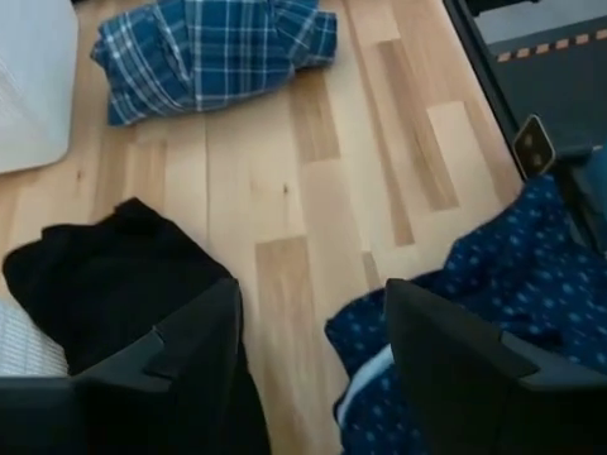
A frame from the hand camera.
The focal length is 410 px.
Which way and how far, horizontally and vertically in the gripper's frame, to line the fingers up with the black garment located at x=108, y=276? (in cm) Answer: left by 14 and down by 9
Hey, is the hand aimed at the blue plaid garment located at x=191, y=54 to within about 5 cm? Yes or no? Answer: no
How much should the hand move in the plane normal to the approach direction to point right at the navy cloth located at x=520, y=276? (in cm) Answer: right by 15 and down by 6
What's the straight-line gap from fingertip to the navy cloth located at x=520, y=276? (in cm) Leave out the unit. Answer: 22
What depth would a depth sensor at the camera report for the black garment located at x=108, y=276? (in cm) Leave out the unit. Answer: 32
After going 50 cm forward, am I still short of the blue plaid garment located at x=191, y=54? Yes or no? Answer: no
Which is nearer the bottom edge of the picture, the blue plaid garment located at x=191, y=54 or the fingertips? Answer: the fingertips
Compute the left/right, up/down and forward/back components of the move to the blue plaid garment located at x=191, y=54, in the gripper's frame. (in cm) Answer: left by 9, up by 8 and forward by 32
